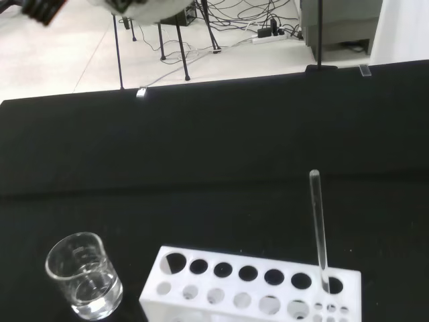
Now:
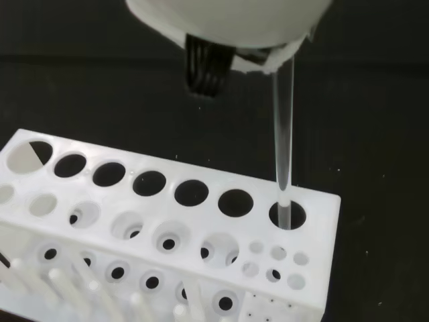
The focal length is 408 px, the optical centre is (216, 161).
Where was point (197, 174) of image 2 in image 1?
[275, 265]
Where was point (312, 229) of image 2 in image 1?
[347, 292]
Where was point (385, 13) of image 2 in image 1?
[368, 131]
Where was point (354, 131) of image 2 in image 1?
[360, 222]
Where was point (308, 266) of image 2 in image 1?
[349, 314]
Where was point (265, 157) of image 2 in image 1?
[304, 246]
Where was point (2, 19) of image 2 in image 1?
[97, 158]
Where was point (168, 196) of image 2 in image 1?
[261, 280]
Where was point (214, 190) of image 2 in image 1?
[287, 274]
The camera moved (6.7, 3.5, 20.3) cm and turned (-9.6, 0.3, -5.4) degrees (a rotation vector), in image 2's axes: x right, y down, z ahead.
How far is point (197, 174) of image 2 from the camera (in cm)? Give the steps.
Same point in image 1: (275, 265)
Lens distortion: small
Without the rotation = (275, 265) rotated by (9.6, -0.3, 5.4) degrees = (265, 199)
Shift in x = 265 - 197 = 68 px
Pixels from centre = 265 - 216 = 49 px
Depth = (focal length * move right - pixels from centre * move ahead) / shift = (408 * 6.7 - 49 * 20.3) / 68 = (2733.6 - 994.7) / 68 = 1738.9 / 68 = 25.6 cm
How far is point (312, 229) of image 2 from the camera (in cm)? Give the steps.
Same point in image 1: (347, 292)
Lens distortion: small
Without the rotation = (347, 292) rotated by (9.6, -0.3, 5.4) degrees = (330, 231)
Shift in x = 330 - 312 = 18 px
Pixels from centre = 330 - 216 = 114 px
Depth = (focal length * move right - pixels from centre * move ahead) / shift = (408 * 6.7 - 114 * 20.3) / 18 = (2733.6 - 2314.2) / 18 = 419.4 / 18 = 23.3 cm
